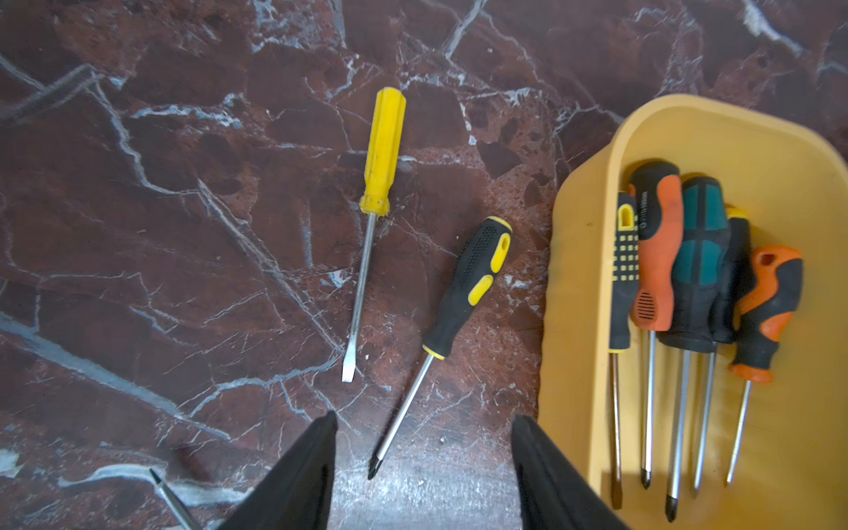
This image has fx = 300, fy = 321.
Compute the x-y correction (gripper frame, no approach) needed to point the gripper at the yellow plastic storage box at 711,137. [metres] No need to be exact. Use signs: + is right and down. [0.17, -0.07]
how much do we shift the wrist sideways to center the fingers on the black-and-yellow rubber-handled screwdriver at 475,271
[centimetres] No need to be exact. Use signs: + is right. 3
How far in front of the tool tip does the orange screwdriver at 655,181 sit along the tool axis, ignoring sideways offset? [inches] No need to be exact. 5
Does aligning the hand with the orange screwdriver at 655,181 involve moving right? Yes.
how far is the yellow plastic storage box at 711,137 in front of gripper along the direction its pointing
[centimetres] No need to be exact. 12
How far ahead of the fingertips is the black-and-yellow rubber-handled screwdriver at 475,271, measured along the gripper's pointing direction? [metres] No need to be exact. 0.09
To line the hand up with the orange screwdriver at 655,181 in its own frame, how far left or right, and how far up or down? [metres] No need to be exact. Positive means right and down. [0.15, -0.05]
